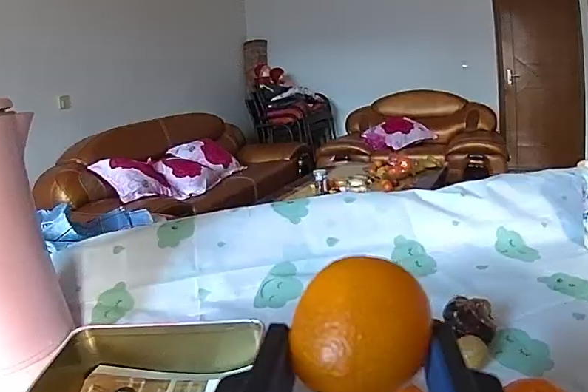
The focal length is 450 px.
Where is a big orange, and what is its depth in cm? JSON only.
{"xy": [362, 318], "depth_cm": 10.3}
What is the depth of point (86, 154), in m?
2.372
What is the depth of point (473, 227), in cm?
50.9
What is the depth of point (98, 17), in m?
2.596
